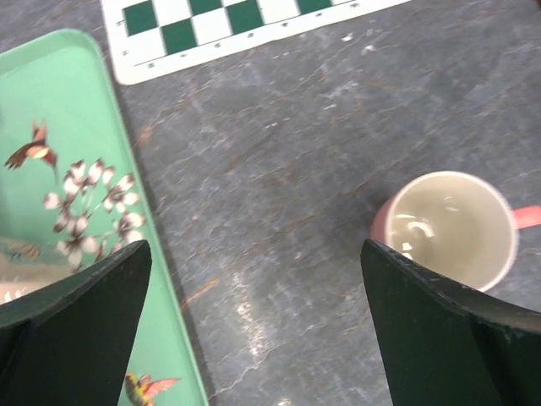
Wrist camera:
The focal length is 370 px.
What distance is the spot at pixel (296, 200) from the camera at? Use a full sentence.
Relative to the camera, the spot at pixel (296, 200) sits at a depth of 353 millimetres.
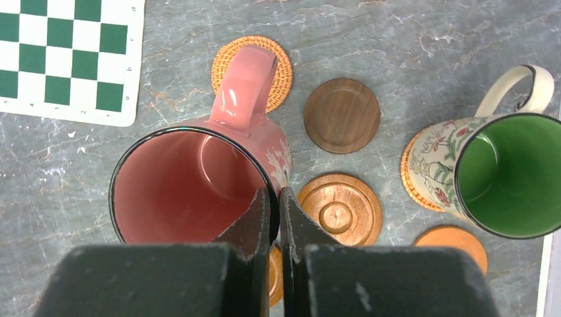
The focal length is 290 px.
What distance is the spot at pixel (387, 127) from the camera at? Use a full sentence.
Relative to the camera, the spot at pixel (387, 127) sits at a depth of 343 millimetres.
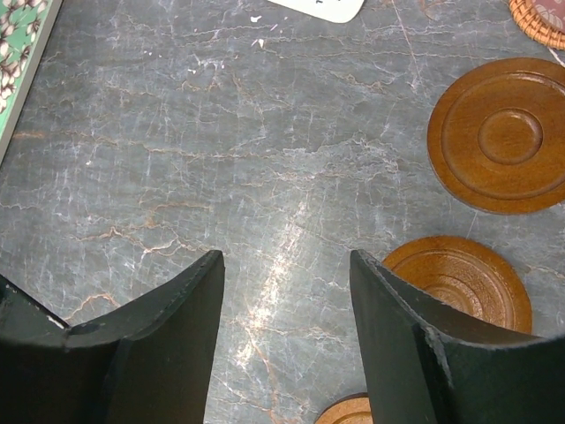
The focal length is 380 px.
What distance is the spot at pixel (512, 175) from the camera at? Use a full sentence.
Relative to the camera, the spot at pixel (512, 175) sits at a depth of 256 millimetres.
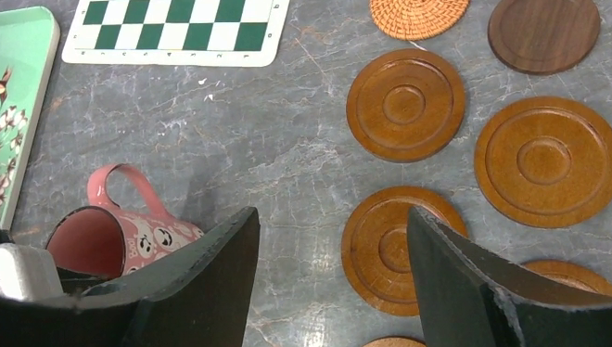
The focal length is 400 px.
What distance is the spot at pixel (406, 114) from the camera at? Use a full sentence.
Relative to the camera, the spot at pixel (406, 114) sits at a depth of 363 millimetres.
